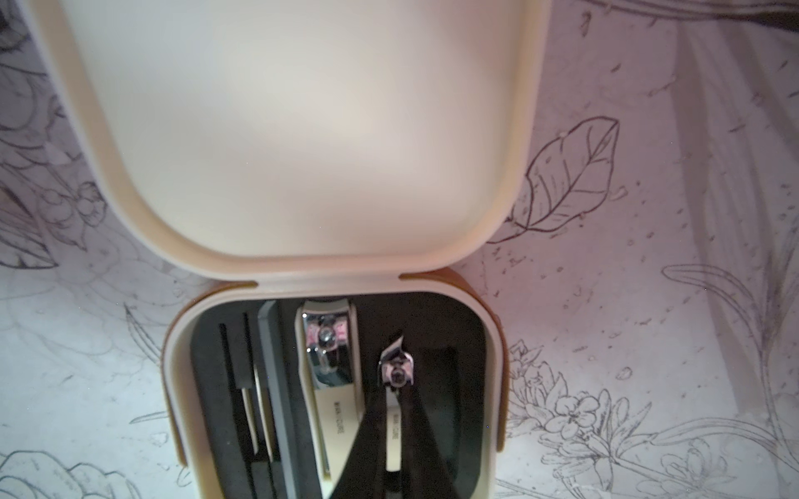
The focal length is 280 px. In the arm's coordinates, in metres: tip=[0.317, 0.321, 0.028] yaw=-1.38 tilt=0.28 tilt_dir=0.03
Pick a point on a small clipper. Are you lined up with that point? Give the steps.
Small clipper: pixel (395, 367)
Going straight down, the gripper lands at: (393, 372)
Gap right in the image ≈ 0.000 m
Gap up in the image ≈ 0.011 m
Image right, in the arm's axes = (cos(yaw), sin(yaw)) = (cos(-1.38), sin(-1.38)) = (0.190, -0.982)
Image up, in the arm's axes = (-sin(yaw), cos(yaw)) = (0.982, 0.190)
Move = gap right · image right + gap up · image up = 0.000 · (0.190, -0.982) + 0.011 · (0.982, 0.190) = (0.011, 0.002) m
New position = tip + move = (0.317, 0.321) + (0.011, 0.002) = (0.328, 0.323) m
Distance to move = √(0.011² + 0.002²) = 0.011 m
Lined up (within 0.02 m)? 0.011 < 0.02, so yes
